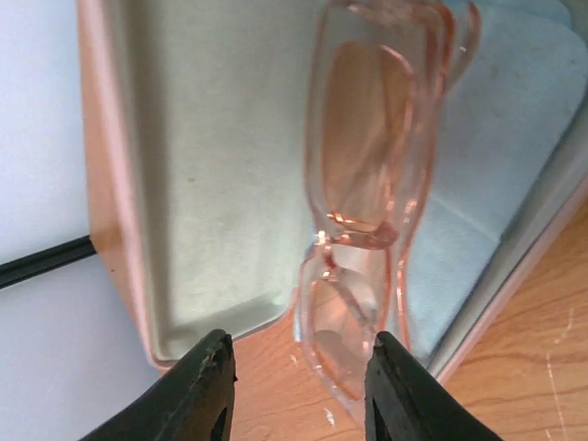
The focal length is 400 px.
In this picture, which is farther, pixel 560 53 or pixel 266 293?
pixel 266 293

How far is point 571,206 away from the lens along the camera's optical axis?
0.327ft

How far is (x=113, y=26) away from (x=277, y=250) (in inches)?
4.04

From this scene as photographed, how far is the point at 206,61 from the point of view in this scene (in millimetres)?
94

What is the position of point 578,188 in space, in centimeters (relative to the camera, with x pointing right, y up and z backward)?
(7.1, 0.8, -9.7)

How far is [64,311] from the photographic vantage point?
660 millimetres

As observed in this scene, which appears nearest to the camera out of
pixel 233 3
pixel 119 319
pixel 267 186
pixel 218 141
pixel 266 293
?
pixel 233 3

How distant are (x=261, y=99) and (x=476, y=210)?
71 mm

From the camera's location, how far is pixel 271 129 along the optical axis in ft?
0.391

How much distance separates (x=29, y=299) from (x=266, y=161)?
69.3cm

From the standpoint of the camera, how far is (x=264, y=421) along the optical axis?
32.1cm

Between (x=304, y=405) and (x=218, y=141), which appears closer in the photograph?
(x=218, y=141)

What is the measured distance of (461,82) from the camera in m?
0.107

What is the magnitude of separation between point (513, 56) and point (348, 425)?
20.0 cm

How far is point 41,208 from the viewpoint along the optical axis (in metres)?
0.576

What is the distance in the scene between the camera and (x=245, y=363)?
0.311 m

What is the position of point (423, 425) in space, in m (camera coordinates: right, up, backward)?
(0.019, -0.029, -0.057)

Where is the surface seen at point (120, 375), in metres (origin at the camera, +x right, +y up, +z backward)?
(-0.282, -0.251, -0.641)

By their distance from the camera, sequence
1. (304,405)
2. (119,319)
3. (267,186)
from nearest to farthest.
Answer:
(267,186), (304,405), (119,319)

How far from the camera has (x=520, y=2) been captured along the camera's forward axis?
91 mm

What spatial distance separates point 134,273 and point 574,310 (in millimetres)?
132

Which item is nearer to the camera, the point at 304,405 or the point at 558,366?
the point at 558,366

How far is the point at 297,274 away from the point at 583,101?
0.125m
